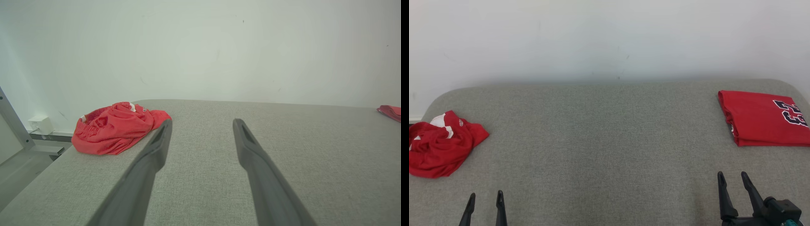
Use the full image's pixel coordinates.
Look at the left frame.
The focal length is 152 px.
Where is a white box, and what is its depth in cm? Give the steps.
Pixel: (40, 123)
Edge pixels: (36, 115), (45, 135)
Apparent size = √((45 - 36)² + (135 - 115)²) = 22 px
Actual size ≈ 11.1 cm
Depth = focal length × actual size / apparent size = 152 × 11.1 / 22 = 76.7 cm
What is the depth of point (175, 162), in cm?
26.3
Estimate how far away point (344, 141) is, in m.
0.300
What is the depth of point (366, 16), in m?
0.499
